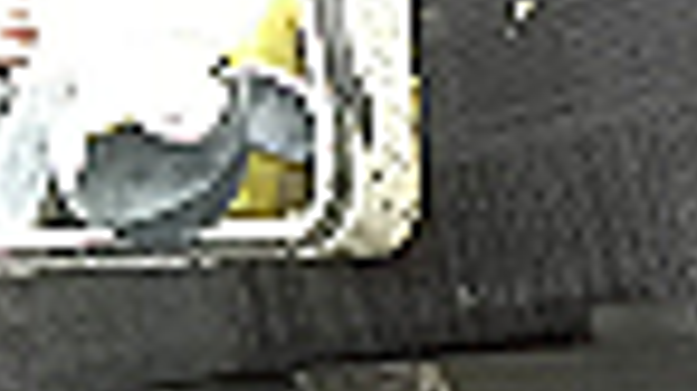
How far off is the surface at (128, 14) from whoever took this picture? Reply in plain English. About 44.6 centimetres.
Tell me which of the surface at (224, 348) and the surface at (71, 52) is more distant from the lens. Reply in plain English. The surface at (224, 348), I'd say.
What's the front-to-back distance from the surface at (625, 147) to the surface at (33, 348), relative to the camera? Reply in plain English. Roughly 10.7 centimetres.
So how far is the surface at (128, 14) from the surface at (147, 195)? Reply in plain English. The distance is about 10.9 centimetres.
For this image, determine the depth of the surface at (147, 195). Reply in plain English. It's about 40.3 centimetres away.
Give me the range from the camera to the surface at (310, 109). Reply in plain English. Somewhere near 44.4 centimetres.
